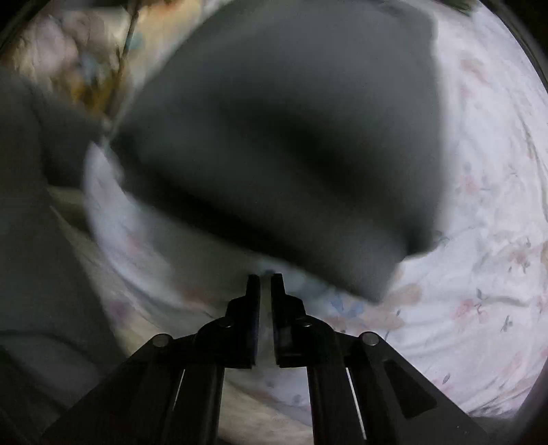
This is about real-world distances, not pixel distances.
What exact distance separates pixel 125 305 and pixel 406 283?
255 mm

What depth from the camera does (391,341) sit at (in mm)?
114

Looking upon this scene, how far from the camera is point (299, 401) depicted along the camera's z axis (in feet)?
0.404

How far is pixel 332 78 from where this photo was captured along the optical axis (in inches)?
4.96

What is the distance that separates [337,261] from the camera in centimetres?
12.8

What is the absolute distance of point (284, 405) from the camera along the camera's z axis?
0.414 ft

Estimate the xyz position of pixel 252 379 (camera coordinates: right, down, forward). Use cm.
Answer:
(-1.1, 12.1, 13.6)

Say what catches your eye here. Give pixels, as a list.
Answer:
- pants [291,136]

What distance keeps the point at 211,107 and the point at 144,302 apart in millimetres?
182

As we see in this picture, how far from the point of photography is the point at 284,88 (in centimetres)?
13.1

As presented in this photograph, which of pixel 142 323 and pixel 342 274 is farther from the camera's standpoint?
pixel 142 323

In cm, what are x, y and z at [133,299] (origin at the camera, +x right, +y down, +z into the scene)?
(-13.2, 7.2, 17.3)

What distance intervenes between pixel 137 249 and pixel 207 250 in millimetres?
79

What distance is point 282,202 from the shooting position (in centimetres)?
13.4

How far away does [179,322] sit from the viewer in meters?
0.155

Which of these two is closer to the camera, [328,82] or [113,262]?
[328,82]

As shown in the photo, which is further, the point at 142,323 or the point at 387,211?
the point at 142,323

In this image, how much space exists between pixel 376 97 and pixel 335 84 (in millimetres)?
33
